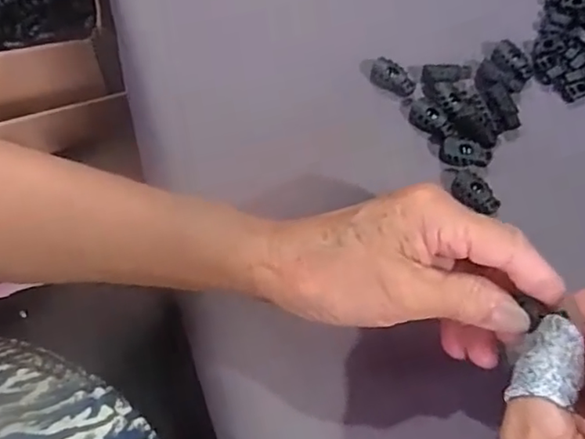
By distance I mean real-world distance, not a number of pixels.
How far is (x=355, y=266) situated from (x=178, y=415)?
0.974 feet

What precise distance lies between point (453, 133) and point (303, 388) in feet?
0.55

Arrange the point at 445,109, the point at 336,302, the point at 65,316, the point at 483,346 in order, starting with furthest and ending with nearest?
the point at 65,316, the point at 445,109, the point at 483,346, the point at 336,302

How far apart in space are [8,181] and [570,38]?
1.105ft

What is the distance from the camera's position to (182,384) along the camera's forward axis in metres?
0.49

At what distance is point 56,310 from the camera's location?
0.49 metres

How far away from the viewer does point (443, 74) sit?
35.7 centimetres

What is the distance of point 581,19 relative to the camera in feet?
1.24

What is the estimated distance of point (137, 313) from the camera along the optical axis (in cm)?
51.0

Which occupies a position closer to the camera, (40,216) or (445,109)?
(40,216)

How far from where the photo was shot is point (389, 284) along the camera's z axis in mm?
254

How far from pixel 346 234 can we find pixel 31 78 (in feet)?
2.02

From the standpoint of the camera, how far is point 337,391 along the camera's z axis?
0.30 metres

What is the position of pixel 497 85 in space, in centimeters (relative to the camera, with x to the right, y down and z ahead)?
(12.1, -7.9, 35.3)

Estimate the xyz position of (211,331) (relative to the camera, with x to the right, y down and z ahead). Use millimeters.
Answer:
(-41, 58, 304)

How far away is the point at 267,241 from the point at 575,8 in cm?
27.0

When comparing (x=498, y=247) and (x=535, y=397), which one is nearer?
(x=535, y=397)

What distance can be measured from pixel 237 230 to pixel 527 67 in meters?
0.22

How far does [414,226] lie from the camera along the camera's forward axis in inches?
10.10

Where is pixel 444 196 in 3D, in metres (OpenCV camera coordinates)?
(0.067, -0.010, 0.262)

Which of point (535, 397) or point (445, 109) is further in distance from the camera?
point (445, 109)

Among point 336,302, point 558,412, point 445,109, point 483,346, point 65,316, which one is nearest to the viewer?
point 558,412

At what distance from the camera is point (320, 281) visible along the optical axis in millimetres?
255
